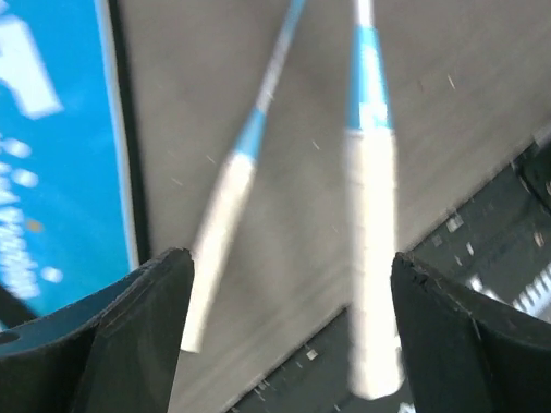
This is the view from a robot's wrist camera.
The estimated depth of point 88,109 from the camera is thirty-five centimetres.
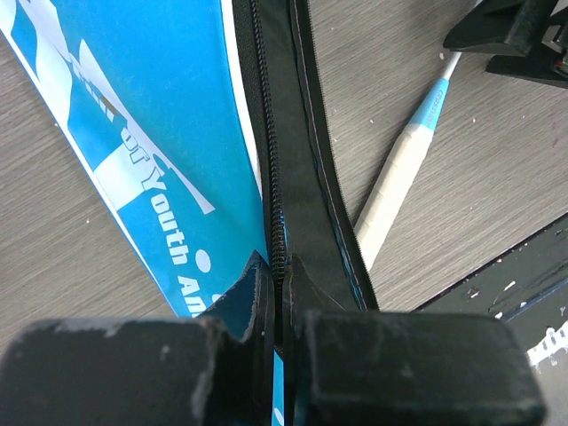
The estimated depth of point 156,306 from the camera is twenty-eight centimetres.
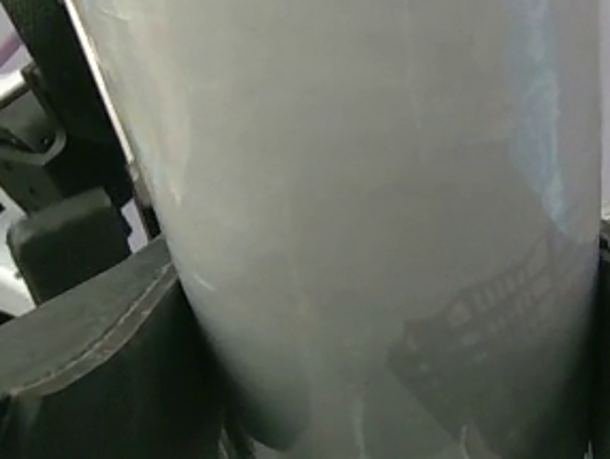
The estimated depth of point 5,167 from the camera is thirty-five centimetres.
